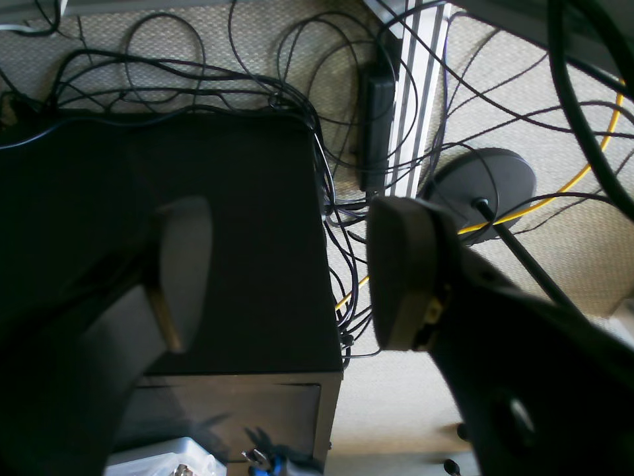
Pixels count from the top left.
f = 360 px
**Calculate the distance from the surface at [250, 268] to the surface at [290, 279]. I need it in metres. Use a full sentence.**
The surface at [290, 279] lies at a distance from the surface at [250, 268] of about 0.039 m.

**Distance of the surface at [79, 25] relative to the surface at [179, 339] in metres? Use a full sentence.**
The surface at [79, 25] lies at a distance from the surface at [179, 339] of about 0.640 m.

**How far is the surface at [339, 160] from the surface at [325, 19] in metres? Use a full sentence.**
The direct distance between the surface at [339, 160] and the surface at [325, 19] works out to 0.224 m.

**From the camera's point of view, which is nearer: the surface at [325, 19] or the surface at [339, 160]? Use a full sentence.**
Between the surface at [339, 160] and the surface at [325, 19], the nearer to the camera turns out to be the surface at [325, 19].

